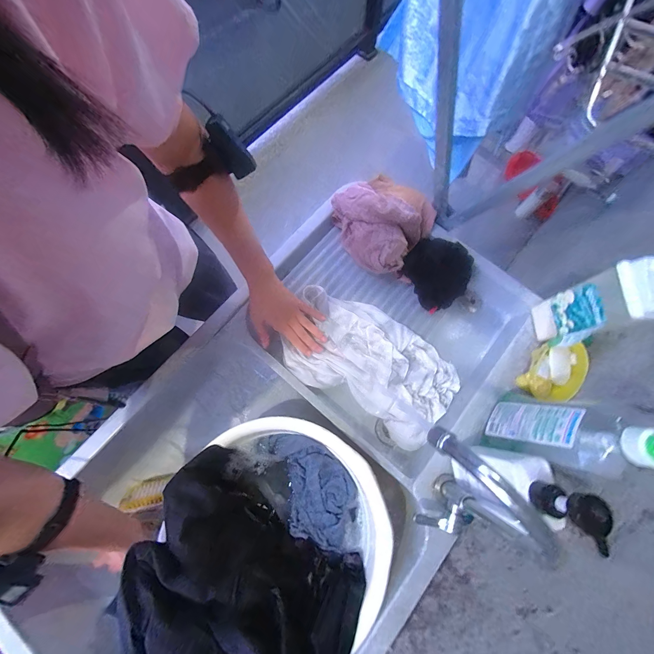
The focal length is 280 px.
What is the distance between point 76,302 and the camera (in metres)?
0.259

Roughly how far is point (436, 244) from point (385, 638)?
66.5 centimetres

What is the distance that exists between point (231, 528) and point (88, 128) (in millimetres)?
534

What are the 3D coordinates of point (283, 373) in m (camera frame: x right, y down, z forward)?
(-0.082, 0.088, 0.534)

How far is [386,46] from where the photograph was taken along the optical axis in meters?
0.816

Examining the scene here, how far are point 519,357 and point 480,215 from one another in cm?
163.1

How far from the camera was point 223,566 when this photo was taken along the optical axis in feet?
1.349

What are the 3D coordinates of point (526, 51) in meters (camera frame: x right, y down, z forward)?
(0.373, -0.515, 0.531)

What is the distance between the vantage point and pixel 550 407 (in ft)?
1.239

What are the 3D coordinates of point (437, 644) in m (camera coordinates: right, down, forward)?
(0.141, 0.406, 0.362)

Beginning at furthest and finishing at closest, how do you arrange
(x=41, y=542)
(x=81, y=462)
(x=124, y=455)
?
(x=124, y=455) > (x=81, y=462) > (x=41, y=542)

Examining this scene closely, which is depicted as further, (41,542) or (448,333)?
(448,333)

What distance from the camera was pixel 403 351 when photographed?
57.2cm

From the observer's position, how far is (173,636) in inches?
15.07

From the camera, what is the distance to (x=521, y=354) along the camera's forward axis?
53.1 centimetres

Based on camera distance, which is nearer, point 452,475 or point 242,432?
point 452,475

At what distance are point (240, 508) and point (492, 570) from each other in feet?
1.320

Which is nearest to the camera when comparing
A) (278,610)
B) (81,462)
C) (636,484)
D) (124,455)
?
(636,484)

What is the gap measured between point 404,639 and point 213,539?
0.310 metres

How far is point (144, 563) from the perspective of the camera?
40.9cm

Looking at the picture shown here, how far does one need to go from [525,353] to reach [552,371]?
0.052 m

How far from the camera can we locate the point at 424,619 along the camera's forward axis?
1.323ft

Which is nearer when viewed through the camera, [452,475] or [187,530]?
[187,530]
